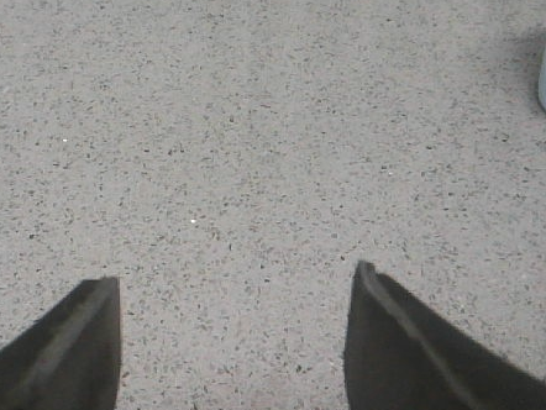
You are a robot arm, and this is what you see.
Give the depth of the spot at [271, 150] relative to the camera.
Options: 677 millimeters | 353 millimeters | 184 millimeters | 1299 millimeters

353 millimeters

Between the spot at [365, 378] and the spot at [371, 92], what's closest to the camera?
Options: the spot at [371, 92] | the spot at [365, 378]

the spot at [365, 378]

Answer this for the image: the spot at [492, 303] closer to the camera than the spot at [80, 405]?
Options: No | Yes

No

Which is farther from the spot the photo was taken from, the spot at [185, 362] or the spot at [463, 242]?
Options: the spot at [185, 362] | the spot at [463, 242]

the spot at [463, 242]

Kindly provide the distance between the spot at [365, 378] and the spot at [492, 303].
Options: 387 millimeters | 212 millimeters | 63 millimeters | 116 millimeters

212 millimeters

